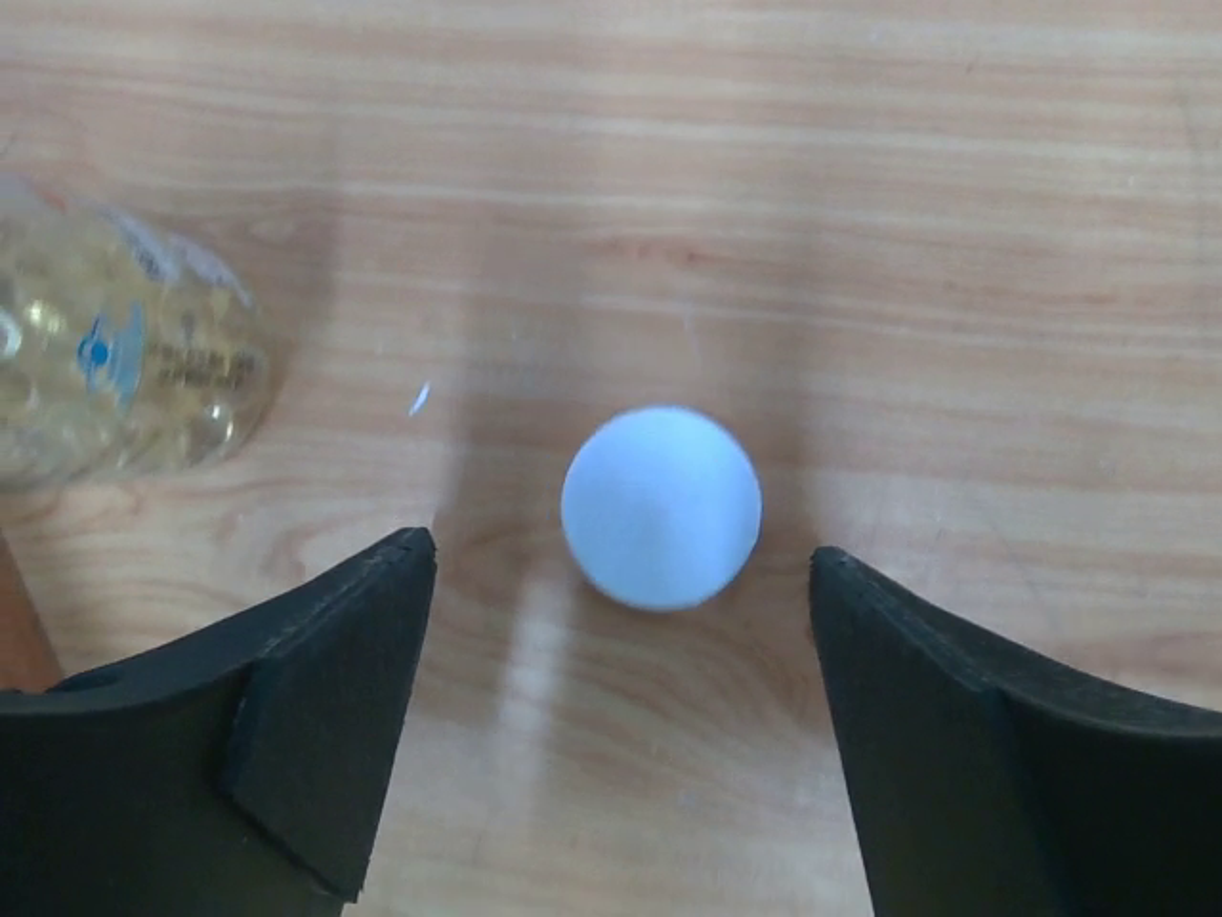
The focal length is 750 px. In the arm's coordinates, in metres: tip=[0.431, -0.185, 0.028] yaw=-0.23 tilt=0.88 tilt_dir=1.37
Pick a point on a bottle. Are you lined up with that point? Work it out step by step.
Bottle: pixel (134, 339)
Where the gripper would land if lowered straight down: (619, 558)
Gap right in the image ≈ -0.078 m
Gap up in the image ≈ 0.037 m
Image right, in the arm's axes = (cos(yaw), sin(yaw)) = (cos(-0.23), sin(-0.23)) = (0.974, -0.228)
Image up, in the arm's axes = (-sin(yaw), cos(yaw)) = (0.228, 0.974)
Move = gap right × image right + gap up × image up = -0.078 × (0.974, -0.228) + 0.037 × (0.228, 0.974) = (-0.068, 0.054) m
New position = tip + move = (0.431, -0.185) + (-0.068, 0.054) = (0.363, -0.131) m
Length of the move = √((-0.068)² + 0.054²) = 0.087 m
Lined up (within 0.02 m)? 0.087 ≥ 0.02, so no
